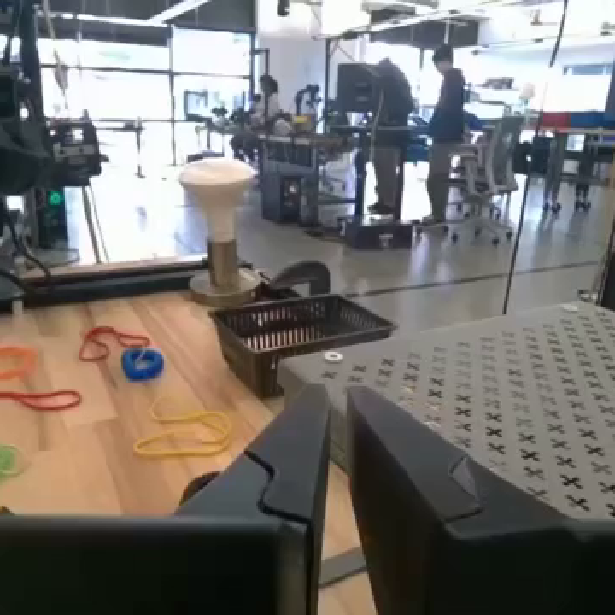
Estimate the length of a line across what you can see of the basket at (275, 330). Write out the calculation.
True span ≈ 16.8 cm
Edge pixels: (223, 356), (394, 329)
Span in pixels = √((394 - 223)² + (356 - 329)²) = 173 px
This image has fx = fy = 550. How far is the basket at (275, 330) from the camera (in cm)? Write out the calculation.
Depth = focal length × true span / span in pixels = 550 × 16.8 / 173 = 53.4 cm
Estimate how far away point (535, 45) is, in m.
4.21
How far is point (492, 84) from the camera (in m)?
4.38
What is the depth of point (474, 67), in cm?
443.2
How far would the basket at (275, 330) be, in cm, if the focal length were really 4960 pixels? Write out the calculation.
Depth = focal length × true span / span in pixels = 4960 × 16.8 / 173 = 481.7 cm
